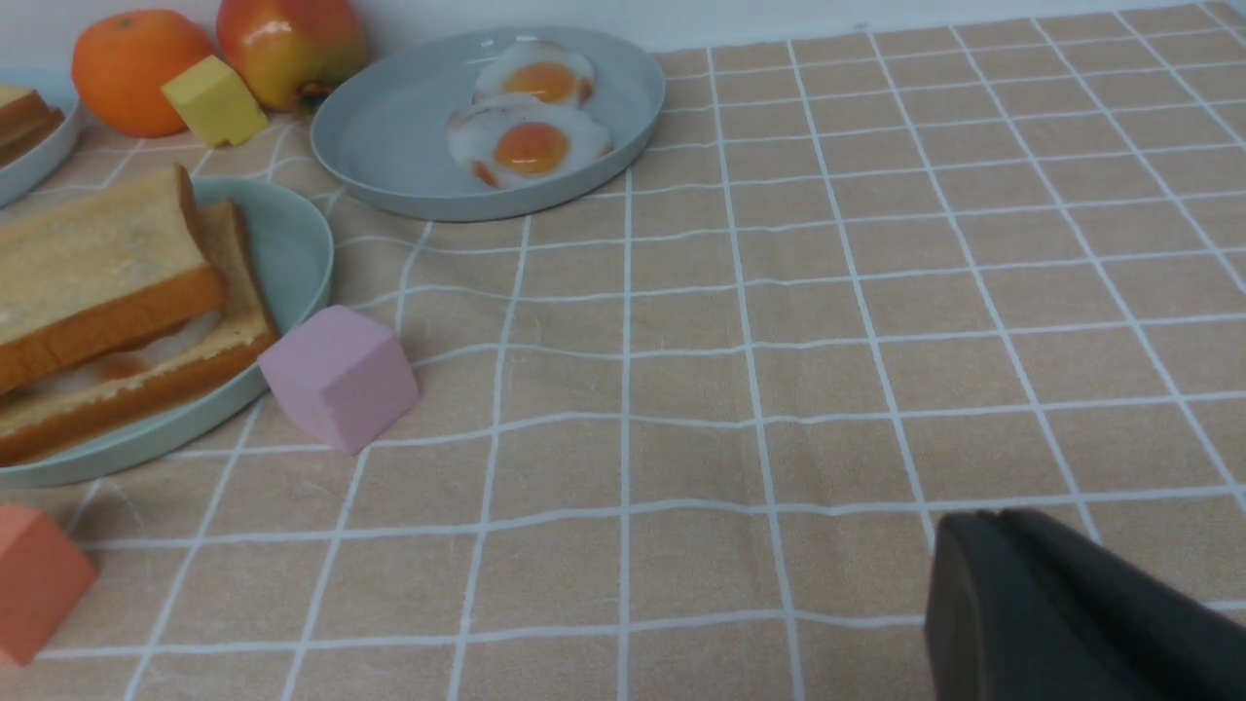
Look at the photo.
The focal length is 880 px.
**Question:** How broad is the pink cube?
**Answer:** 0.055m

